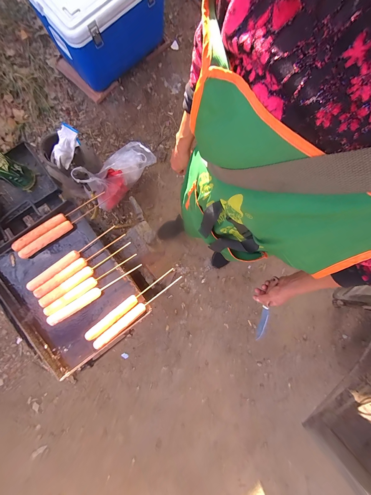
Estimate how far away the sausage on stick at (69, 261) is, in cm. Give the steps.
Opposite edges: (27, 289), (114, 226)
Real size ≈ 30.4 cm
Size in the image = √((114 - 27)² + (289 - 226)²) = 107 px
Focal length ≈ 220 px
Distance = focal length · real size / size in the image = 220 · 30.4 / 107 = 62.5 cm
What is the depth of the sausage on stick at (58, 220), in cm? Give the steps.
Opposite edges: (11, 249), (96, 197)
Real size ≈ 28.1 cm
Size in the image = √((96 - 11)² + (249 - 197)²) = 100 px
Distance = focal length · real size / size in the image = 220 · 28.1 / 100 = 61.8 cm
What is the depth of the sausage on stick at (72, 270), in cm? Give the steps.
Opposite edges: (38, 300), (124, 235)
Real size ≈ 30.7 cm
Size in the image = √((124 - 38)² + (300 - 235)²) = 108 px
Distance = focal length · real size / size in the image = 220 · 30.7 / 108 = 62.5 cm
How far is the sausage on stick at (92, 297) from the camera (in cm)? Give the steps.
Opposite edges: (47, 323), (140, 264)
Real size ≈ 30.7 cm
Size in the image = √((140 - 47)² + (323 - 264)²) = 110 px
Distance = focal length · real size / size in the image = 220 · 30.7 / 110 = 61.4 cm
